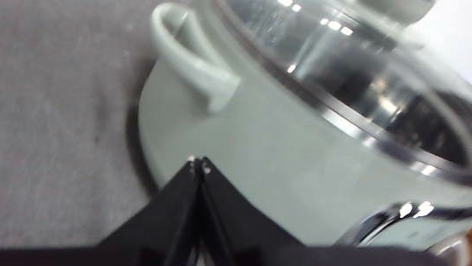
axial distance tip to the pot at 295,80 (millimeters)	70
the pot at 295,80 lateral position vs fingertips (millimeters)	48 to the right
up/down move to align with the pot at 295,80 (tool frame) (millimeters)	8 up
